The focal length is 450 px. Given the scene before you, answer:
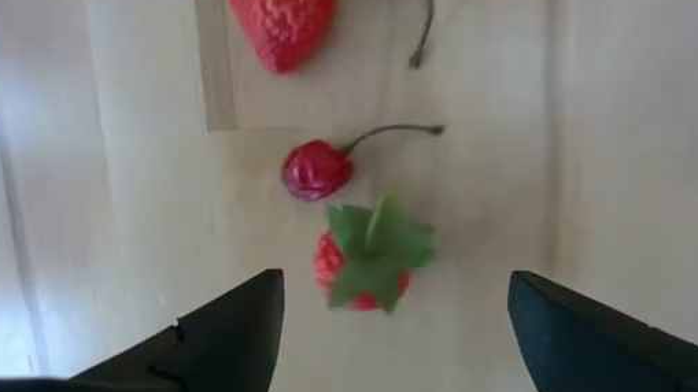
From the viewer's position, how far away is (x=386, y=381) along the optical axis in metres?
0.176

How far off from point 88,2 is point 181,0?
41 millimetres

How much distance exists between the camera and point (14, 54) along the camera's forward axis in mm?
190

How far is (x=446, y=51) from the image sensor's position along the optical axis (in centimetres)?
15.6

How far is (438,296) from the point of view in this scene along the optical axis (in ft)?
0.549

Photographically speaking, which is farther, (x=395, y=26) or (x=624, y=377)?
(x=395, y=26)

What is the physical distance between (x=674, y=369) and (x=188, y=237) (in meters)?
0.168

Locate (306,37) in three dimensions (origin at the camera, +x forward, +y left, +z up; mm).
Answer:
(144, 14, 51)

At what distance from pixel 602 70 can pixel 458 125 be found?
1.96 inches

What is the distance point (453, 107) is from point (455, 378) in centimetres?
10.4

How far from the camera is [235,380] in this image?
0.244 feet

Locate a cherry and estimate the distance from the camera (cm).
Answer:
(317, 170), 15.5 cm

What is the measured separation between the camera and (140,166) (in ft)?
0.607

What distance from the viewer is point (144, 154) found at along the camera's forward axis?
184 millimetres

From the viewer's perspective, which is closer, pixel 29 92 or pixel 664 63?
pixel 664 63

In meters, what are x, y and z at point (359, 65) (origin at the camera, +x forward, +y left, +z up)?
(0.163, -0.004, 0.047)

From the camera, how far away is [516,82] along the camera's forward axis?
153mm
